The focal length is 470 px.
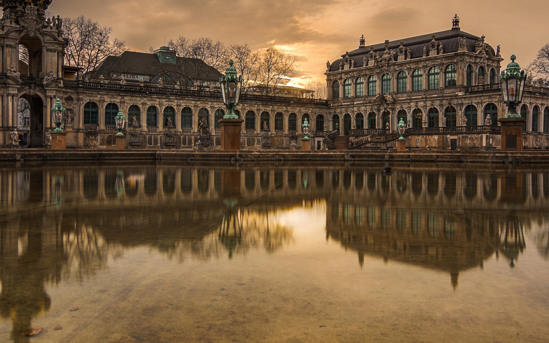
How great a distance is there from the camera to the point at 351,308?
376cm

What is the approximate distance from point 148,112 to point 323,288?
167ft

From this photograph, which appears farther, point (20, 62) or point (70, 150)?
point (20, 62)

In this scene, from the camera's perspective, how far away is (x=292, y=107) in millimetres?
63130

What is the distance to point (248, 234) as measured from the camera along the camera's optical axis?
653 cm

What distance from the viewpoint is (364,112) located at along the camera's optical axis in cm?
6368

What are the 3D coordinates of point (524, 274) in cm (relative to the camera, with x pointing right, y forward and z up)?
(240, 460, -98)

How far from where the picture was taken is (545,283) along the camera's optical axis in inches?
171

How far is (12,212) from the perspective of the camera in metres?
8.14

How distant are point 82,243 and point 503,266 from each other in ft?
15.6

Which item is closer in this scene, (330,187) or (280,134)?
(330,187)

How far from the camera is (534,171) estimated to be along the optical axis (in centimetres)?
2026

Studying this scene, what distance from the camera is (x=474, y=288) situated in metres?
4.22

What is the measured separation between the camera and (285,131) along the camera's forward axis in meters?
62.6

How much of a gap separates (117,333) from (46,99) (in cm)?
4686

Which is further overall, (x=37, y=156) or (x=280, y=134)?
(x=280, y=134)

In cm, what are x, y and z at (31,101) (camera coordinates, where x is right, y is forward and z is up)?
(-2377, 4620, 694)

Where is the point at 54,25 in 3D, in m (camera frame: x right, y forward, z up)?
(-20.98, 44.70, 14.00)

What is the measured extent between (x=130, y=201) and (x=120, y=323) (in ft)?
21.6

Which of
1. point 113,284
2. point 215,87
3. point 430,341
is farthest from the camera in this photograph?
point 215,87

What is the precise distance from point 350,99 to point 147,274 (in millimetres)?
63070

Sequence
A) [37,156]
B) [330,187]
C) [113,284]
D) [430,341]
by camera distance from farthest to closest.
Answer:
1. [37,156]
2. [330,187]
3. [113,284]
4. [430,341]

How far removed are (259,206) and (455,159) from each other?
740 inches
